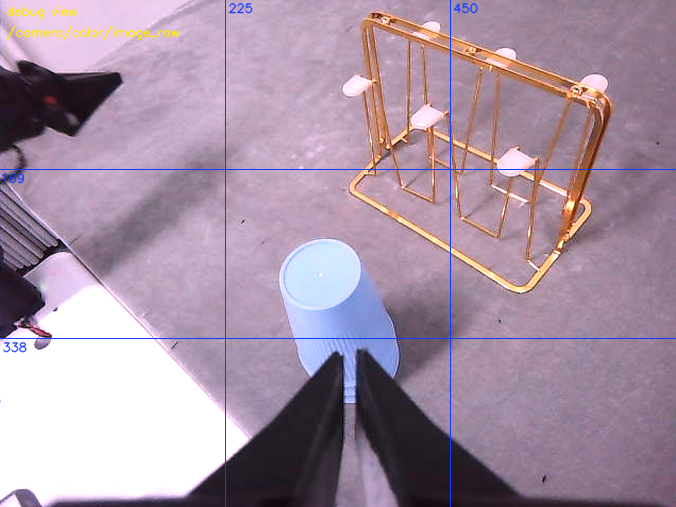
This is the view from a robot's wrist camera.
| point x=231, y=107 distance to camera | 67.8 cm |
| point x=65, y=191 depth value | 64.2 cm |
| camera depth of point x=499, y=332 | 42.1 cm |
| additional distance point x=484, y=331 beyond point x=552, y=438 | 5.8 cm |
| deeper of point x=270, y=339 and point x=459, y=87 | point x=459, y=87 |
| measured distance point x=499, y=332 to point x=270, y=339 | 21.1 cm |
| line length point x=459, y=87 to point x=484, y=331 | 33.8 cm |
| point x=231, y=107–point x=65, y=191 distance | 24.5 cm |
